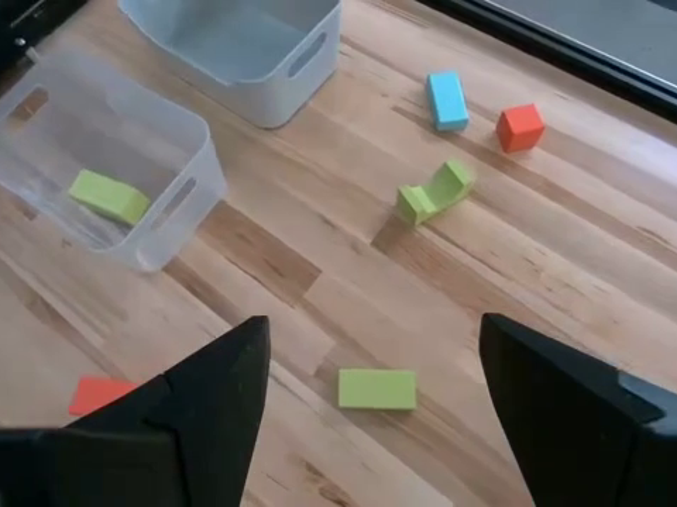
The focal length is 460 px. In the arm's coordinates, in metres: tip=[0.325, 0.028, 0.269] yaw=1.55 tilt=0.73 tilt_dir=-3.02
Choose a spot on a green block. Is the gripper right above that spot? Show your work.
Green block: pixel (378, 390)
Going straight down, the gripper lands at: (394, 397)
Error right in the picture: about -0.012 m
Error up in the picture: about 0.005 m
Picture right, in the arm's axes = (cos(yaw), sin(yaw)) = (cos(1.55), sin(1.55)) = (0.021, 1.000)
Picture up, in the arm's axes = (-sin(yaw), cos(yaw)) = (-1.000, 0.021)
Move = error right * picture right + error up * picture up = -0.012 * (0.021, 1.000) + 0.005 * (-1.000, 0.021) = (-0.005, -0.012) m
Goal = tip + move = (0.325, 0.028) + (-0.005, -0.012) = (0.320, 0.016) m
Length of the move = sqrt((-0.005)^2 + (-0.012)^2) = 0.013 m
Lined up (within 0.02 m)? 0.013 < 0.02, so yes
